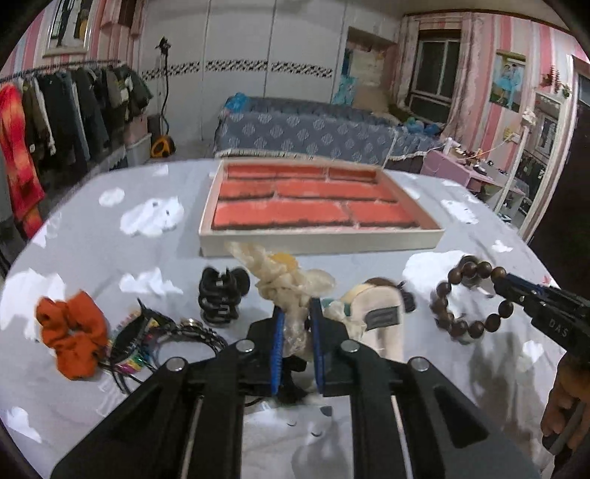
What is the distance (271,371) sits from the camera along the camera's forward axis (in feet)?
0.21

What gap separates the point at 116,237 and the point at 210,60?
335.5cm

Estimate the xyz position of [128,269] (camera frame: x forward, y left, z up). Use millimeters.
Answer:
(210, 189, -33)

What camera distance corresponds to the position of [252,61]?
2461 mm

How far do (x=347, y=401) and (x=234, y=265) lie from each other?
0.17 meters

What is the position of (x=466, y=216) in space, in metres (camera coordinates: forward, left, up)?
(0.400, -0.375, 0.051)

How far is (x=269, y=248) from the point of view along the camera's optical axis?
0.25 metres

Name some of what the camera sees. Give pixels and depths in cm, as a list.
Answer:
- tray (318, 242): 25.6 cm
- cream scrunchie (284, 281): 11.1 cm

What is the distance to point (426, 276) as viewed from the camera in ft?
0.84

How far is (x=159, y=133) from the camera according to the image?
2432 mm

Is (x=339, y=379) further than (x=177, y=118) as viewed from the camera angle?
No

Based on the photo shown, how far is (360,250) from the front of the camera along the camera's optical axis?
0.28 metres

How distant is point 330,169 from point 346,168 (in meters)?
0.03

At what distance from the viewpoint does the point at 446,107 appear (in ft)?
6.99

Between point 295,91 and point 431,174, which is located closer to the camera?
point 431,174

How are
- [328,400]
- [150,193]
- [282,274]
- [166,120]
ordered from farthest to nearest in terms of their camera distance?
1. [166,120]
2. [150,193]
3. [328,400]
4. [282,274]

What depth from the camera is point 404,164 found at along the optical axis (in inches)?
66.97

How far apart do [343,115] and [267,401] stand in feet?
10.10
